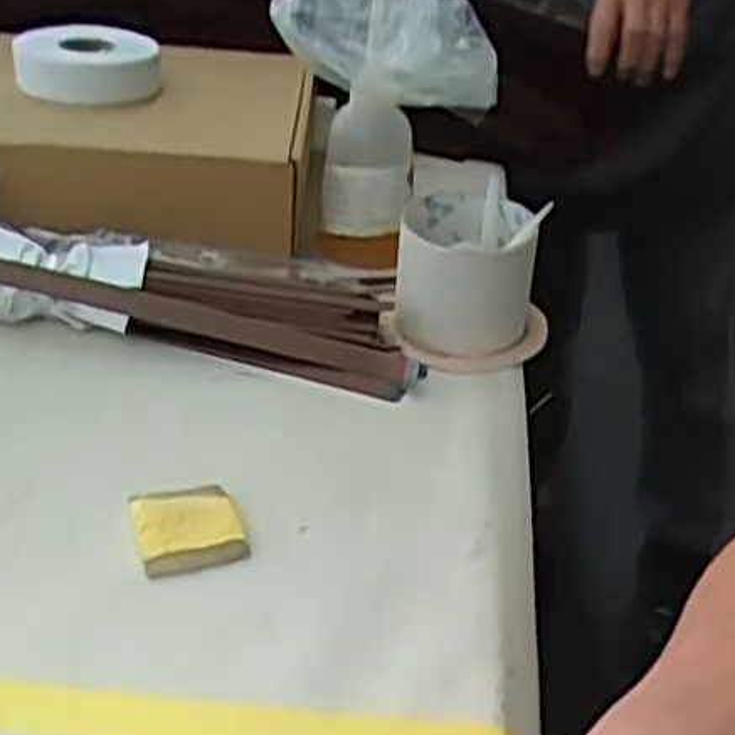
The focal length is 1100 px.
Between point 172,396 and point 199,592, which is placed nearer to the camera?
point 199,592

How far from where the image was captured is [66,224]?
0.700m

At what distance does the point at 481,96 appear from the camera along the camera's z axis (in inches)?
26.83

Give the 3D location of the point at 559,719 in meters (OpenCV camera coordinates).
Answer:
(0.319, 0.584, 1.781)

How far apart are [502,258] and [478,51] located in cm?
13.8

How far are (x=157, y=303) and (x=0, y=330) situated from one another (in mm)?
97

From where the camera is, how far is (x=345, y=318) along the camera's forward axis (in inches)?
25.12

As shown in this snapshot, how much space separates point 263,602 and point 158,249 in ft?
0.914

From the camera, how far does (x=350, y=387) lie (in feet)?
2.028

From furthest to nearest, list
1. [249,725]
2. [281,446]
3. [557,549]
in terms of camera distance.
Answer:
[557,549]
[281,446]
[249,725]

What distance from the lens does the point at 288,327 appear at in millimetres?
635

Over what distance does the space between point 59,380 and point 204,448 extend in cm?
10.1

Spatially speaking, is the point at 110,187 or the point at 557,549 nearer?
the point at 110,187

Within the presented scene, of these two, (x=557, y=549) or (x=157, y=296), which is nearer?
(x=157, y=296)

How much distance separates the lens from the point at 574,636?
1833 millimetres

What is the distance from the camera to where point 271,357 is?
0.629m

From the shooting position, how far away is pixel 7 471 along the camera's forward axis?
0.525 meters

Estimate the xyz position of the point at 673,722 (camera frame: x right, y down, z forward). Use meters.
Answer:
(0.077, 0.090, 0.269)

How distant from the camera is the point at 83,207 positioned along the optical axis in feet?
2.277

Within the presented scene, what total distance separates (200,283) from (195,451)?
0.136 meters

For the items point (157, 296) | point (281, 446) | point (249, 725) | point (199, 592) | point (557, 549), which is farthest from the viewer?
point (557, 549)

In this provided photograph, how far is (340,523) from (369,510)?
0.017 meters

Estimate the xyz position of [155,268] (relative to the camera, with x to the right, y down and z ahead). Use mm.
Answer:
(-124, -58, 658)
